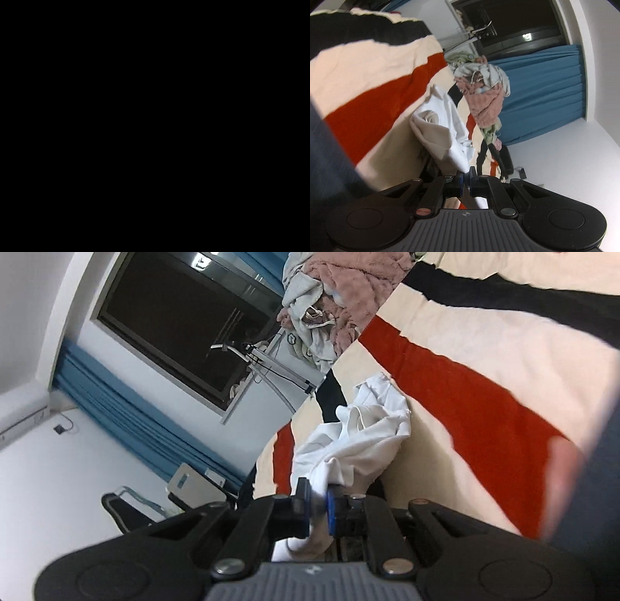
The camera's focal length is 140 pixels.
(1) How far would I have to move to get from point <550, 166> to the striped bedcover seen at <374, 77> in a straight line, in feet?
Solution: Estimated: 7.2 ft.
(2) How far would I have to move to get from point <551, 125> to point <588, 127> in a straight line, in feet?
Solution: Estimated: 2.5 ft.
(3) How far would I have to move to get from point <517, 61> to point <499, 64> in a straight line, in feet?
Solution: Estimated: 0.8 ft.
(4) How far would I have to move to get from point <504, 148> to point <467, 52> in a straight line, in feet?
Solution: Estimated: 5.1 ft.
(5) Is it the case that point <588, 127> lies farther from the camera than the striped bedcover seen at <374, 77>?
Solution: yes
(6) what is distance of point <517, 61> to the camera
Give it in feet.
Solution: I'd say 5.3 ft.
